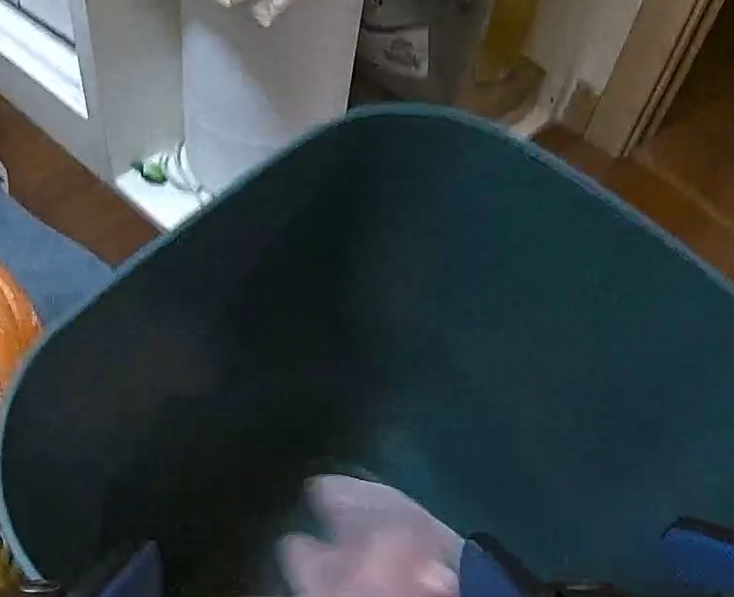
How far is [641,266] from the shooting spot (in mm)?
257

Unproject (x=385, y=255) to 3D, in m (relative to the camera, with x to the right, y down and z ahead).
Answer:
(0.008, -0.018, 0.314)

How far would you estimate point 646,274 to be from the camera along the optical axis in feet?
0.845

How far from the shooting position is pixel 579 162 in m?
0.949

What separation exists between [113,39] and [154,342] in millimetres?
520

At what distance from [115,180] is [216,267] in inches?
24.28

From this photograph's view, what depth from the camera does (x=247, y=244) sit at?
24.9 cm

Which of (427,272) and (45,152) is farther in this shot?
(45,152)

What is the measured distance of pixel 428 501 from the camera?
14.79 inches

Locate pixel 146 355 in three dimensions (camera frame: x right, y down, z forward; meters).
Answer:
(-0.072, 0.018, 0.229)

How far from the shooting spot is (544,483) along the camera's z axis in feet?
1.156

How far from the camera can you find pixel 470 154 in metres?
0.273

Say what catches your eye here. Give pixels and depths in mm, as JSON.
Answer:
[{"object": "teal bin", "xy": [562, 311], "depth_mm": 297}]

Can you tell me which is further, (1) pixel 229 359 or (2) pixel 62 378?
(1) pixel 229 359

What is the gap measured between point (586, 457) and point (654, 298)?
0.330 ft

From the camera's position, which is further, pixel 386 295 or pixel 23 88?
pixel 23 88

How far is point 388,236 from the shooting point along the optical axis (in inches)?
12.07

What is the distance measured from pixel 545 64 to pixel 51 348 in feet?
2.868
